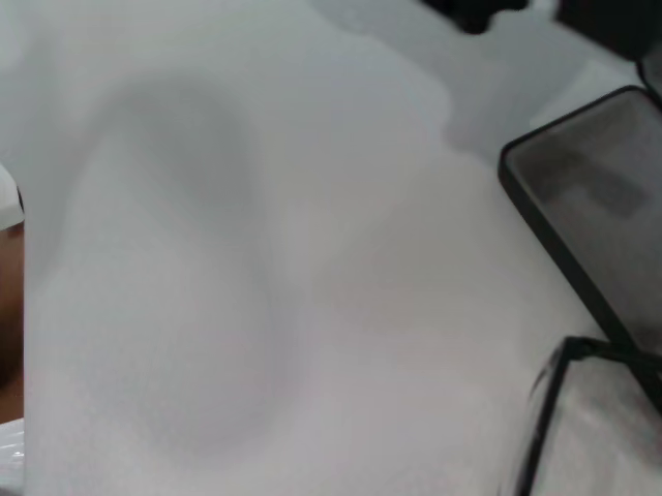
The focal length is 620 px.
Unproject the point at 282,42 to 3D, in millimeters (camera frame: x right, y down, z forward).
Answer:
(-25, -95, 287)

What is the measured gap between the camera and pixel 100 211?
0.264 metres

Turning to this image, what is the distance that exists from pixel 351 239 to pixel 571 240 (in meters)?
0.082

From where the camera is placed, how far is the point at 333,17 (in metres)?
0.290

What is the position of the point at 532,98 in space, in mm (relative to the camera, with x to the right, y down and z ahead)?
(81, -63, 263)

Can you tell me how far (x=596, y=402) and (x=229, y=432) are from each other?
12.9 cm

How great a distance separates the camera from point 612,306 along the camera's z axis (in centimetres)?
22.1

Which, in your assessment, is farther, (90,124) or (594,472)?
(90,124)

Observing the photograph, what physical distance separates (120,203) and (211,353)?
0.079 metres

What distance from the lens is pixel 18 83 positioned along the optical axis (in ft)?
0.970

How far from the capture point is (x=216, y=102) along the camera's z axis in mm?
278

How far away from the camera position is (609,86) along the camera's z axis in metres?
0.261

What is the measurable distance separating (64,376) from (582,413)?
188mm

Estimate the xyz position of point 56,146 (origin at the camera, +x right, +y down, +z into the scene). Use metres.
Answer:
(-0.124, -0.046, 0.279)

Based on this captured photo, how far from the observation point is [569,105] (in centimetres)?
26.0

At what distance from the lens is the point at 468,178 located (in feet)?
0.829

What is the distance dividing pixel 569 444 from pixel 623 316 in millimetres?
48

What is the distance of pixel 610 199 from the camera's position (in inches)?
9.28

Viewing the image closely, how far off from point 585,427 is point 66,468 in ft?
0.598

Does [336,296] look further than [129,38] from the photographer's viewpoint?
No
